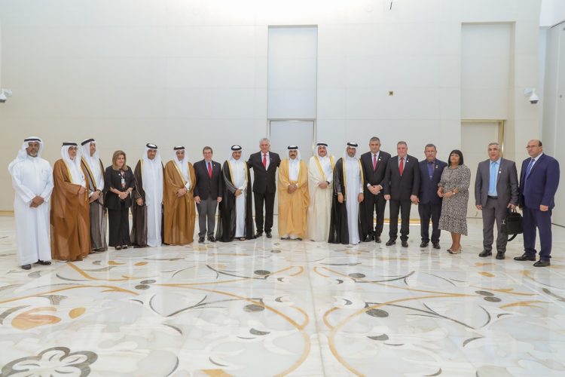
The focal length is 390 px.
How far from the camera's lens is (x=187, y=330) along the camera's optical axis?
252 cm

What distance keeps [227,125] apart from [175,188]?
3380 millimetres

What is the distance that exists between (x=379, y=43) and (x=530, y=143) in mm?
4739

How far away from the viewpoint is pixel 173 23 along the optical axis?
8641 millimetres

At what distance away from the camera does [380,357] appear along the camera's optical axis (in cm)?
219

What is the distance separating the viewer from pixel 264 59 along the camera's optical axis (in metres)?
8.56

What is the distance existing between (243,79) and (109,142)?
3303mm

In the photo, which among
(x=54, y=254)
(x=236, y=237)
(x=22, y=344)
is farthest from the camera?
(x=236, y=237)

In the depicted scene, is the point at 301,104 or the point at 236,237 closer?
the point at 236,237

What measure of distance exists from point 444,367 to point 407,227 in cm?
372

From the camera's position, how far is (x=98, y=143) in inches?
345

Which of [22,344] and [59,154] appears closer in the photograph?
[22,344]

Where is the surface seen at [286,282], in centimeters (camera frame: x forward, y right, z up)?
(366, 4, -87)

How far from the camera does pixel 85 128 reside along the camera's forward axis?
880cm

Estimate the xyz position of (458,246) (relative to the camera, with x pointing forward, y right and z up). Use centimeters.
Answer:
(513, 230, -76)

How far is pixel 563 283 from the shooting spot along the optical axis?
148 inches

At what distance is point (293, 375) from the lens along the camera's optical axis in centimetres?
200

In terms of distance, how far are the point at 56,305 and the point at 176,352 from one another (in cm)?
133

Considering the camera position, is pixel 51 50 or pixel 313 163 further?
pixel 51 50

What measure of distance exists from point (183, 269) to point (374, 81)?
623 cm

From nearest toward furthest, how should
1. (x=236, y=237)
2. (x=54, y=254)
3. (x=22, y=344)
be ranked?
(x=22, y=344) → (x=54, y=254) → (x=236, y=237)

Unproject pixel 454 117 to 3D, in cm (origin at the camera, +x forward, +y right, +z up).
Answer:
(846, 370, 153)

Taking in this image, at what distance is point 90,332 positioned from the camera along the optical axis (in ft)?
8.10
